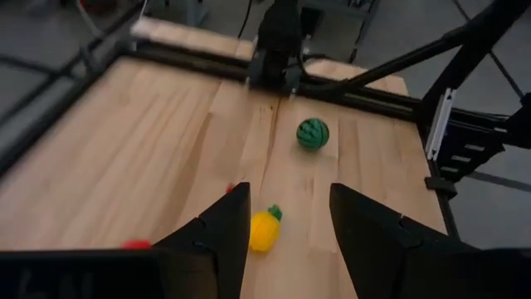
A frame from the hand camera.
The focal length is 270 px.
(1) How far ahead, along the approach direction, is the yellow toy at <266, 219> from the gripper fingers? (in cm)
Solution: 23 centimetres
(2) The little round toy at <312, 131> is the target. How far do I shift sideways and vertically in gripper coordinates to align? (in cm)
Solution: 7 centimetres to the right, 8 centimetres down
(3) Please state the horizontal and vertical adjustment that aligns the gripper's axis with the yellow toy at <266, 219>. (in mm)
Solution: 12 millimetres to the left, 165 millimetres down
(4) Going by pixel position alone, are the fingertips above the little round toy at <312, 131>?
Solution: Nope
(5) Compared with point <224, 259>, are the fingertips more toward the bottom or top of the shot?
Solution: Top
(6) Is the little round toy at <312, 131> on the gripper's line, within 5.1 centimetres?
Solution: Nope
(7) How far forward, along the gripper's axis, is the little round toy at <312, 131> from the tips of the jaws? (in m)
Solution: 0.38 metres
